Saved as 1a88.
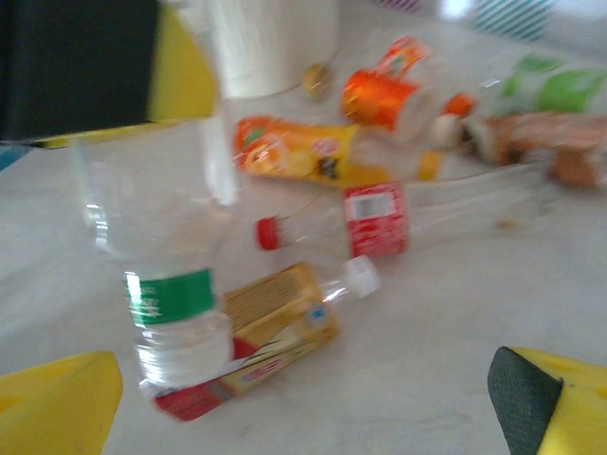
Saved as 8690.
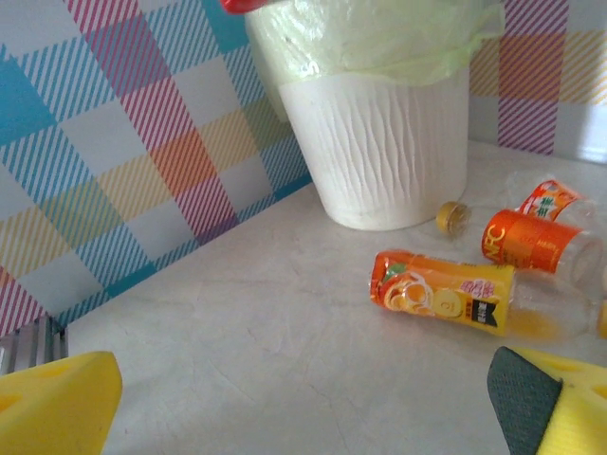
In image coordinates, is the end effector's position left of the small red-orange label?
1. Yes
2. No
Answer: 1. Yes
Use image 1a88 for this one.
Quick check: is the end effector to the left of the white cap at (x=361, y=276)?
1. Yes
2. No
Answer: 1. Yes
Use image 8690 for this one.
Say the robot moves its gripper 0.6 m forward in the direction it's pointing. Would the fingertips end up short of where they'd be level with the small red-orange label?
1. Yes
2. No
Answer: 2. No
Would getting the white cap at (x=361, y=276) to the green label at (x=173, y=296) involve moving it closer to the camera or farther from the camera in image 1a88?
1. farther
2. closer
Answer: 2. closer
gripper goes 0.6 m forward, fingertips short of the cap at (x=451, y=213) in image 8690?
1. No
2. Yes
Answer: 1. No
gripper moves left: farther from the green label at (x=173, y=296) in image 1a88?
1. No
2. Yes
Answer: 1. No
